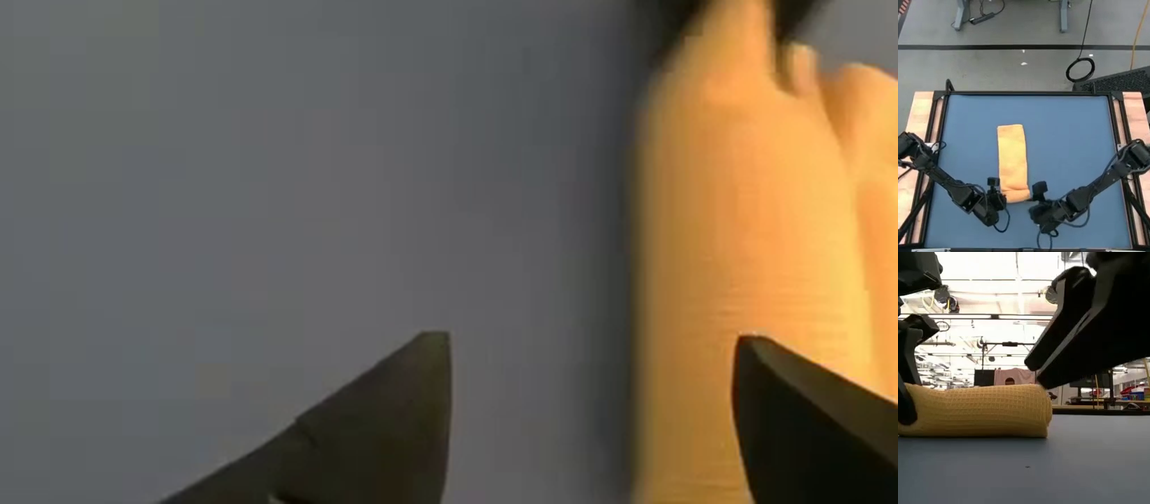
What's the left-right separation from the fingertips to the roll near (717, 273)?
right by 3.2 cm
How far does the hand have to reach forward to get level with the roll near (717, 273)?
5.1 cm
